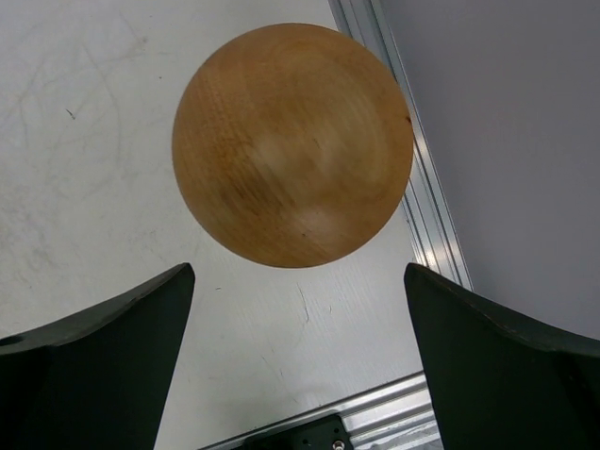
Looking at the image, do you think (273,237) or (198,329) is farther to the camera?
(198,329)

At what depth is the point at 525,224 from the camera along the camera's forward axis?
29.6 centimetres

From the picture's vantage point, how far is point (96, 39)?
378 millimetres

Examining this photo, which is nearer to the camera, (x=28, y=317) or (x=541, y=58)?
(x=541, y=58)

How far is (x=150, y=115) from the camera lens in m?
0.39

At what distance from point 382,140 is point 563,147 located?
0.14 metres

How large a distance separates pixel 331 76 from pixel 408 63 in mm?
253

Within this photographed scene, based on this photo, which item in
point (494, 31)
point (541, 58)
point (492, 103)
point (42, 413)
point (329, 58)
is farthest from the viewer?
point (492, 103)

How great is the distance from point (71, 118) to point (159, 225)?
0.14 metres

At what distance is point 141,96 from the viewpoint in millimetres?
388

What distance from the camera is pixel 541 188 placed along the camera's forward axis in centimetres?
26.2

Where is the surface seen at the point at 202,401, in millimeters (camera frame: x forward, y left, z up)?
(440, 118, -214)

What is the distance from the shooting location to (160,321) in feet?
0.38

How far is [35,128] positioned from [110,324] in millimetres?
405

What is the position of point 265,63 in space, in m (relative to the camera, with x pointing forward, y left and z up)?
(0.167, 0.016, 0.073)

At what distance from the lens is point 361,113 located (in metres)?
0.17

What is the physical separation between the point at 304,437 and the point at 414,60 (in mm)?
442

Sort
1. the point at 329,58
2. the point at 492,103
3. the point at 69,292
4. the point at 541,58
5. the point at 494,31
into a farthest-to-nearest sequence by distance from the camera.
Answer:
the point at 69,292, the point at 492,103, the point at 494,31, the point at 541,58, the point at 329,58

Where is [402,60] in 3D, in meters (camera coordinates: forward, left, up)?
(0.386, -0.107, 0.172)

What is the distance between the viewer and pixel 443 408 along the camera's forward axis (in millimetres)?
111

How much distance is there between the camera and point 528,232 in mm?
295

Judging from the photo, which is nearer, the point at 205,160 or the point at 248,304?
the point at 205,160

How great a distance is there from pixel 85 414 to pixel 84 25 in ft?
1.39
